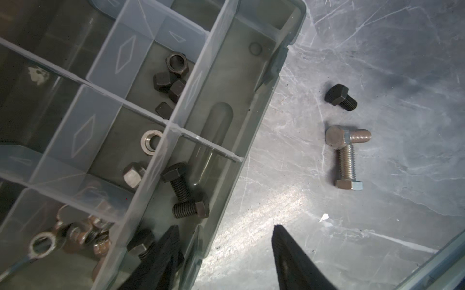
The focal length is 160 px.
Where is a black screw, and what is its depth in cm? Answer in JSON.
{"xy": [336, 97], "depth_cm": 18.6}
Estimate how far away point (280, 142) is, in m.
0.193
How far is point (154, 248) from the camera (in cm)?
7.4
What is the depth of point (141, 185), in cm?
11.4
